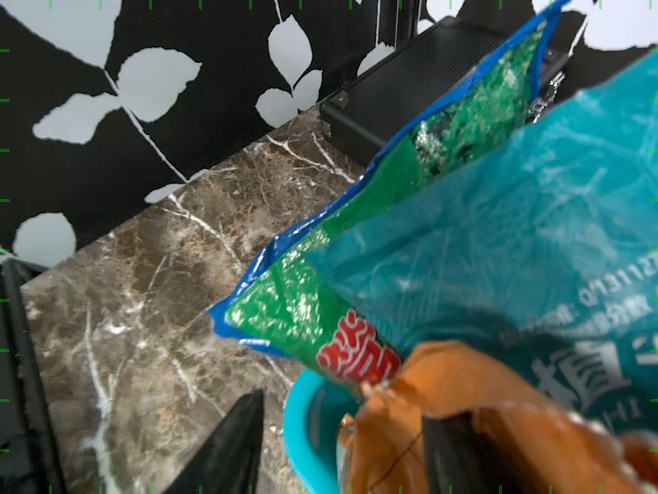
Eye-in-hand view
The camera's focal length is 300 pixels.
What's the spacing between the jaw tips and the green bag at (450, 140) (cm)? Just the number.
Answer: 9.7
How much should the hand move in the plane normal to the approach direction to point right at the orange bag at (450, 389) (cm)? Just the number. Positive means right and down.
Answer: (+2.5, -2.7)
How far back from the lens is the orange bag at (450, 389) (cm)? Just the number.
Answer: 6.9
